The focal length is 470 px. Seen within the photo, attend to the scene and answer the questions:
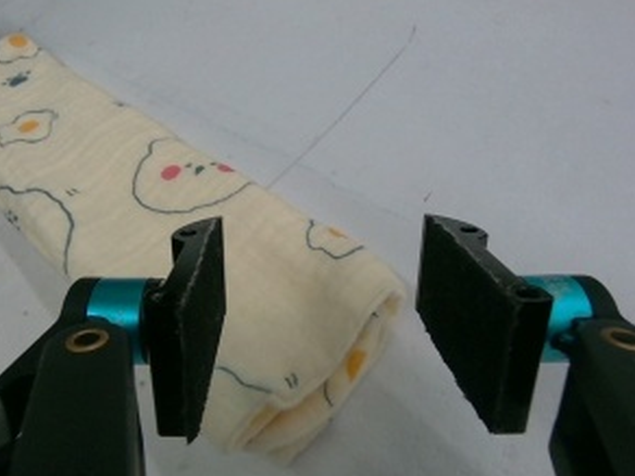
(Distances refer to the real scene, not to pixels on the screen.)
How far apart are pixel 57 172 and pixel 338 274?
13.1 centimetres

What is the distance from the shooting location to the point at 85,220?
0.168 meters

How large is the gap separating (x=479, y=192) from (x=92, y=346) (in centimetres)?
14.2

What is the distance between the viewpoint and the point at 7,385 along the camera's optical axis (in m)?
0.061

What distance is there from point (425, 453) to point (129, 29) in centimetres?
29.0

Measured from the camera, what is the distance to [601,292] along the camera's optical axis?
80 millimetres

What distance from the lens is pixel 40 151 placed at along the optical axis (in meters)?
0.200

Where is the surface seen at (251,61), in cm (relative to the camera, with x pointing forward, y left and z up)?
(24.1, 3.4, 9.1)

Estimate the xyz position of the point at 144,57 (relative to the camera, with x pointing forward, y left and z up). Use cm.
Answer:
(26.7, 10.1, 10.6)

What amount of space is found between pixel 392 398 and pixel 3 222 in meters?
0.197

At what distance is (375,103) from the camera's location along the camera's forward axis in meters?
0.205

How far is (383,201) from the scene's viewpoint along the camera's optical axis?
17.7 centimetres

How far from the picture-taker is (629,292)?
142mm

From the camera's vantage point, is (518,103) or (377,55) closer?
(518,103)

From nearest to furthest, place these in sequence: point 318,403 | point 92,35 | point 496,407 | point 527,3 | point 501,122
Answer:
point 496,407
point 318,403
point 501,122
point 527,3
point 92,35

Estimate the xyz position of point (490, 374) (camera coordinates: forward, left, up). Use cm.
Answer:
(7.8, -2.7, -2.2)

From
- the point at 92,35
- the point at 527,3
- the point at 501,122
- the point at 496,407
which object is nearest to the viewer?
the point at 496,407

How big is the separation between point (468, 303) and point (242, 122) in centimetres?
15.9

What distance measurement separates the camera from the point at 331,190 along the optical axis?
18.4 centimetres

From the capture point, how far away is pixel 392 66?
0.709ft

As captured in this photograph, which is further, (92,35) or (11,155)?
(92,35)

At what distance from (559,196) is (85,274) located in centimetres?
16.0
